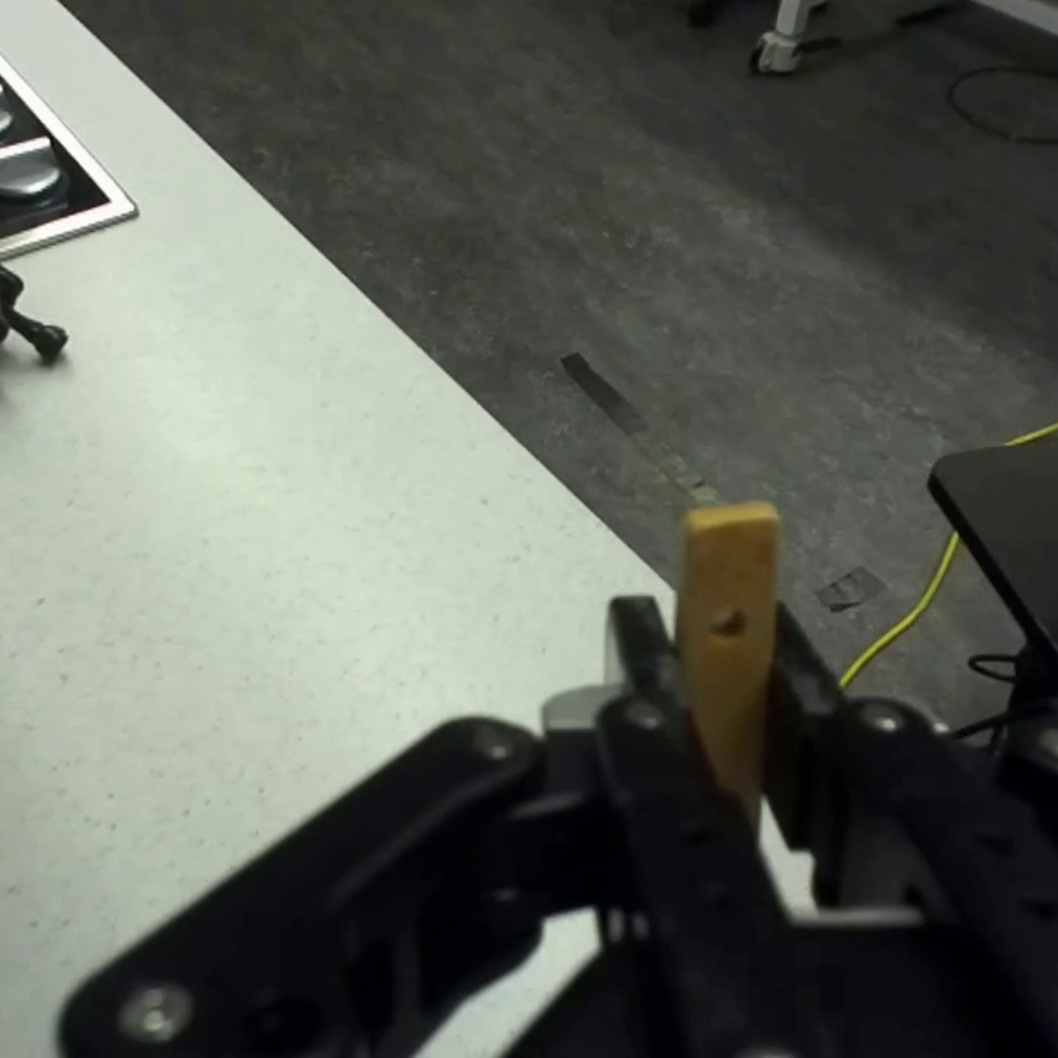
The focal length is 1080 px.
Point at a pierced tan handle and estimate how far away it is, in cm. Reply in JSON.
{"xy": [729, 548], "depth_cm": 14.4}
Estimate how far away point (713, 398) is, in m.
1.855
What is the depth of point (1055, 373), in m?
1.941
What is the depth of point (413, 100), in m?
2.452
